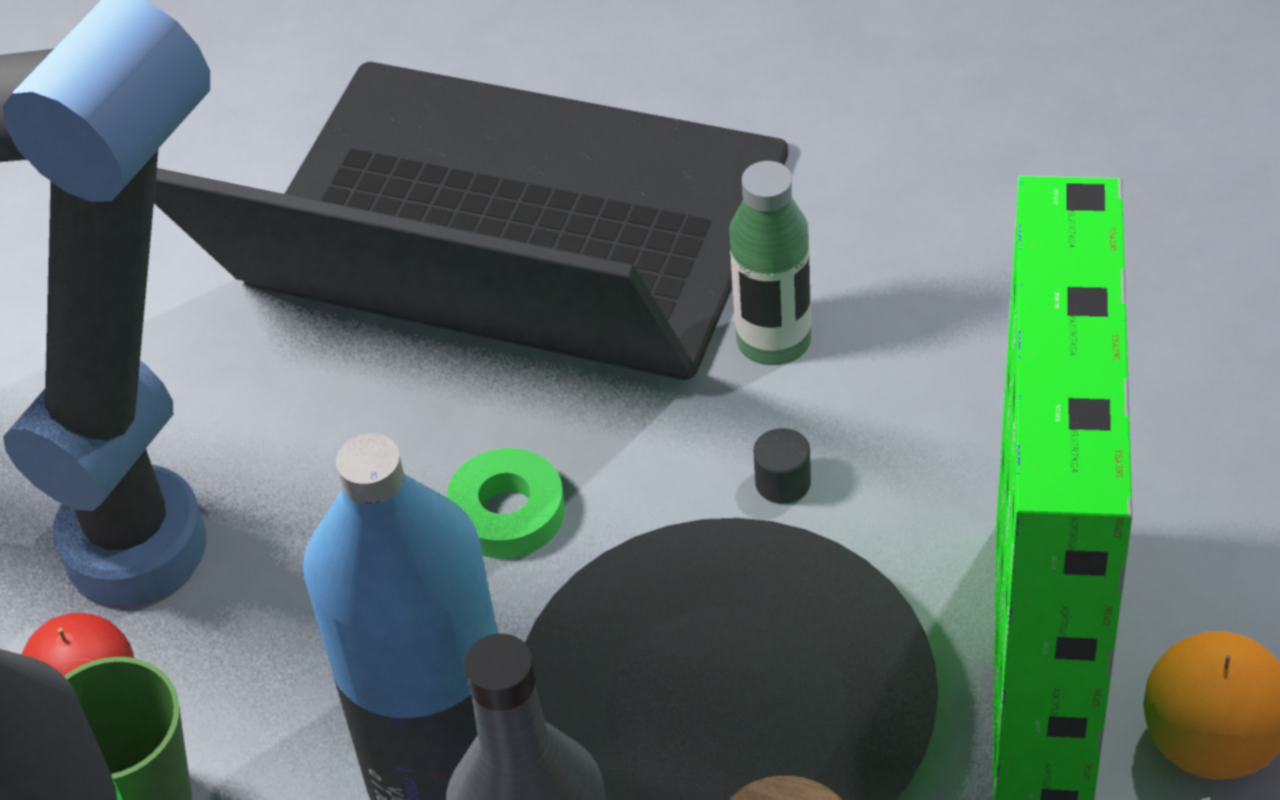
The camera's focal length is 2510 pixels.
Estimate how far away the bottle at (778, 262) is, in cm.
154.5
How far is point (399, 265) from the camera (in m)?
1.522
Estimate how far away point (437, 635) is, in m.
1.224
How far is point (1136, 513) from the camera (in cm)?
151.1
